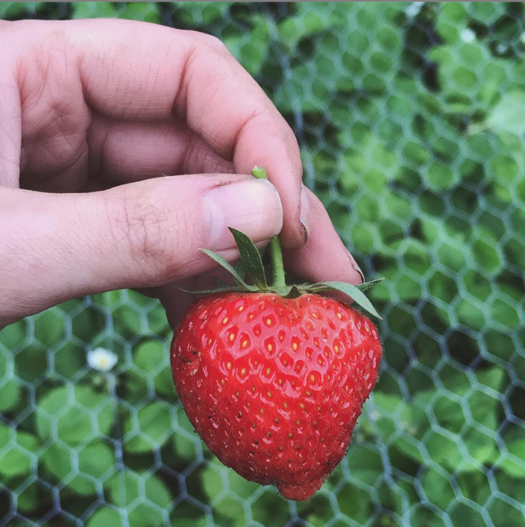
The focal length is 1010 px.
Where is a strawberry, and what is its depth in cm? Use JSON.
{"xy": [276, 374], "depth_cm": 19.9}
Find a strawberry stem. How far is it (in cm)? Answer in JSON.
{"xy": [272, 244], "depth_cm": 21.4}
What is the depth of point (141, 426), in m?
0.295
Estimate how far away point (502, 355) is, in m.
0.317
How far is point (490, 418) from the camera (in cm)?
29.9
